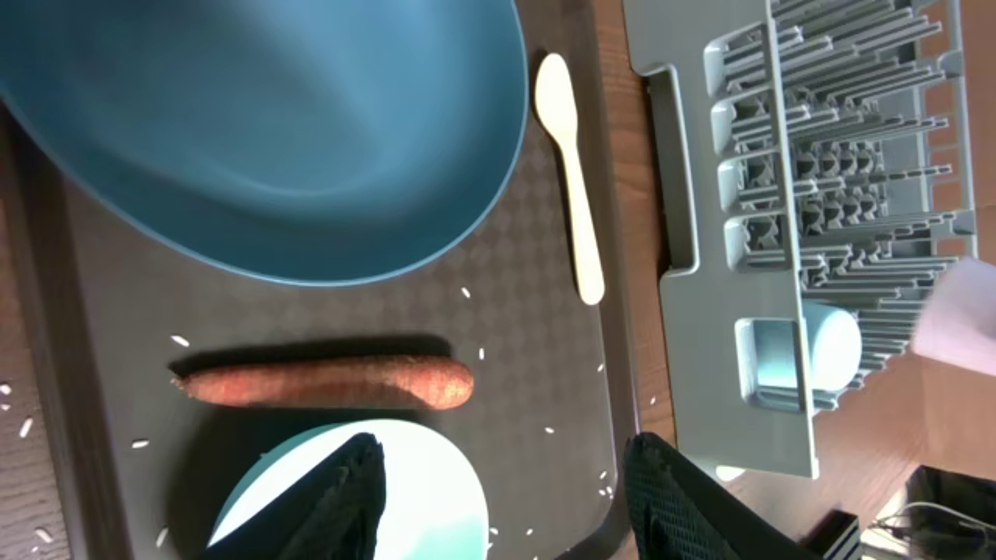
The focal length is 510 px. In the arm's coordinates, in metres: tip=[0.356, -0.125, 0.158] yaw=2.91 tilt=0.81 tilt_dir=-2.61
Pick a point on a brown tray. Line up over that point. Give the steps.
Brown tray: pixel (115, 293)
Spot straight below the gripper: (281, 375)
Gap right in the picture: about -0.059 m
Gap up in the picture: about 0.033 m
Picture right, in the arm's axes = (cos(yaw), sin(yaw)) = (cos(2.91), sin(2.91)) = (-0.973, 0.230)
Picture up, in the arm's axes = (-sin(yaw), cos(yaw)) = (-0.230, -0.973)
Move = gap right * picture right + gap up * picture up = -0.059 * (-0.973, 0.230) + 0.033 * (-0.230, -0.973) = (0.050, -0.046) m
Target = tip + move = (0.356, -0.125) + (0.050, -0.046) = (0.406, -0.171) m
Length of the move = sqrt(0.050^2 + (-0.046)^2) = 0.068 m
Lined up to begin with (within 0.02 m)? 0.068 >= 0.02, so no
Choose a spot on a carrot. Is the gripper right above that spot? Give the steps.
Carrot: pixel (378, 381)
Spot straight below the gripper: (281, 375)
Gap right in the picture: about 0.040 m
Gap up in the picture: about -0.005 m
Picture right, in the arm's axes = (cos(yaw), sin(yaw)) = (cos(2.91), sin(2.91)) = (-0.973, 0.230)
Picture up, in the arm's axes = (-sin(yaw), cos(yaw)) = (-0.230, -0.973)
Move = gap right * picture right + gap up * picture up = 0.040 * (-0.973, 0.230) + (-0.005) * (-0.230, -0.973) = (-0.038, 0.014) m
Target = tip + move = (0.356, -0.125) + (-0.038, 0.014) = (0.318, -0.111) m
Length of the move = sqrt((-0.038)^2 + 0.014^2) = 0.040 m
Lined up (within 0.02 m)? 0.040 >= 0.02, so no
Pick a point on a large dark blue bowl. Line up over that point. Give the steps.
Large dark blue bowl: pixel (291, 129)
Spot straight below the gripper: (281, 375)
Gap right in the picture: about 0.001 m
Gap up in the picture: about 0.110 m
Picture right, in the arm's axes = (cos(yaw), sin(yaw)) = (cos(2.91), sin(2.91)) = (-0.973, 0.230)
Picture up, in the arm's axes = (-sin(yaw), cos(yaw)) = (-0.230, -0.973)
Move = gap right * picture right + gap up * picture up = 0.001 * (-0.973, 0.230) + 0.110 * (-0.230, -0.973) = (-0.026, -0.107) m
Target = tip + move = (0.356, -0.125) + (-0.026, -0.107) = (0.330, -0.232) m
Length of the move = sqrt((-0.026)^2 + (-0.107)^2) = 0.110 m
Lined up to begin with (within 0.02 m)? 0.110 >= 0.02, so no
